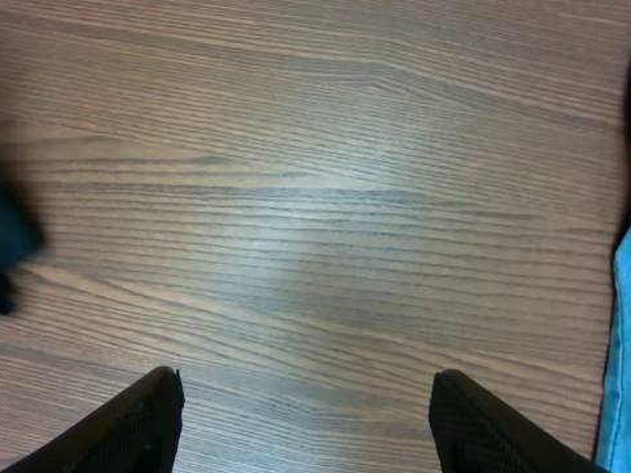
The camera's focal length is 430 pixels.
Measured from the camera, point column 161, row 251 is 35.8 centimeters away.
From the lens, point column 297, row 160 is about 35.8 centimeters away.
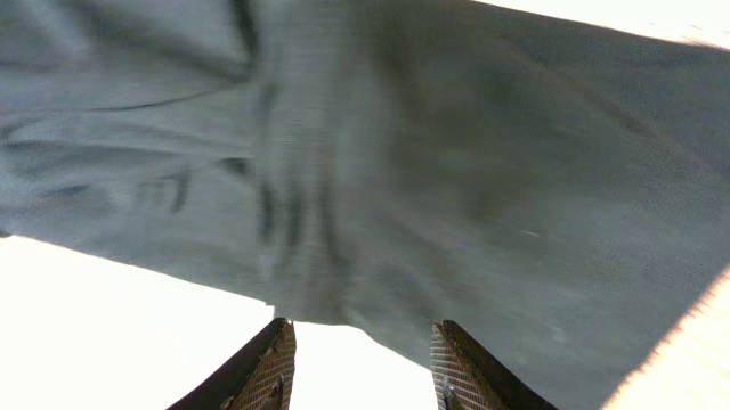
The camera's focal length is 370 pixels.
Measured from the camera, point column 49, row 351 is 27.0 centimeters away.
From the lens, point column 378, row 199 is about 17.9 centimeters away.
